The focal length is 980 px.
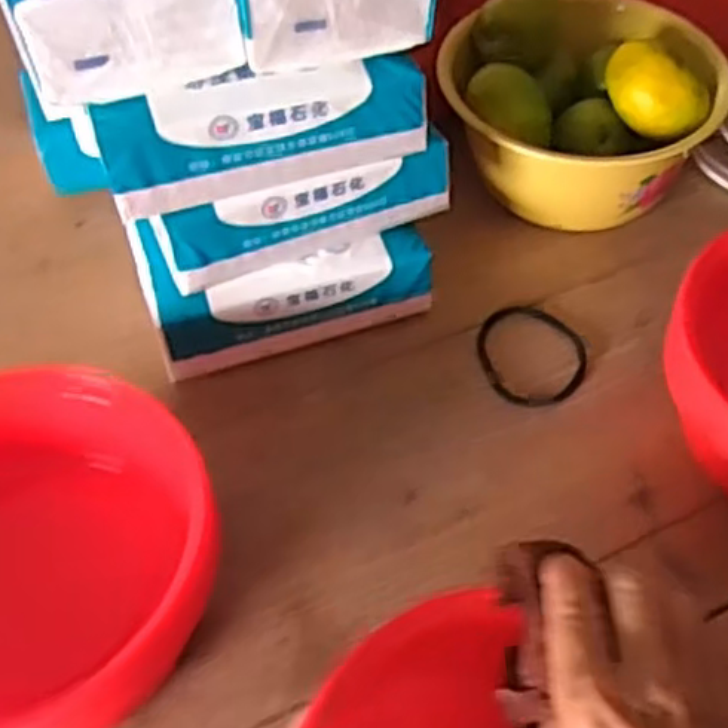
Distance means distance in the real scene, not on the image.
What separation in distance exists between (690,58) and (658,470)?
27.8 centimetres

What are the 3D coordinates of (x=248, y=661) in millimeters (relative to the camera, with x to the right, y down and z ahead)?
(-51, 137, 470)

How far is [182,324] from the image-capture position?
0.543m

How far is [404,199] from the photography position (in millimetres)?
545

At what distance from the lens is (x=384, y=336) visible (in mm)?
590

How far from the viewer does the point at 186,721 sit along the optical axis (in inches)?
17.92

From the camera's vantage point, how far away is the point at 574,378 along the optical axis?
21.91 inches

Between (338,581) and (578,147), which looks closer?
(338,581)

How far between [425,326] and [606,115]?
0.589 feet

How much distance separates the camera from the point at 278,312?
55.1 centimetres

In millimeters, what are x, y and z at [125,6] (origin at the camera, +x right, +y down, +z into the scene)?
(-102, -154, 427)

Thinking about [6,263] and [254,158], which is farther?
[6,263]

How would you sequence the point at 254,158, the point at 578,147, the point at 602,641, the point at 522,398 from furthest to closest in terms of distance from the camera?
the point at 578,147 > the point at 522,398 > the point at 254,158 > the point at 602,641

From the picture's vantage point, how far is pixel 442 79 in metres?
0.607

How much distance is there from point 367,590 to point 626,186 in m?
0.291

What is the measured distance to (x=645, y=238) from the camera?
0.635 metres

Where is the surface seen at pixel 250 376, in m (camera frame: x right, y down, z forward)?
(-0.063, 0.007, 0.570)

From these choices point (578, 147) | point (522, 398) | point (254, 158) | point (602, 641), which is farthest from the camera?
point (578, 147)

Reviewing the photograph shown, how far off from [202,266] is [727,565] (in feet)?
1.021

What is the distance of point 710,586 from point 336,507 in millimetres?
194

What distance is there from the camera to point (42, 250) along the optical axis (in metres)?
0.650

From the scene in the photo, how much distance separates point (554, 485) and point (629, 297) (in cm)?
14.9
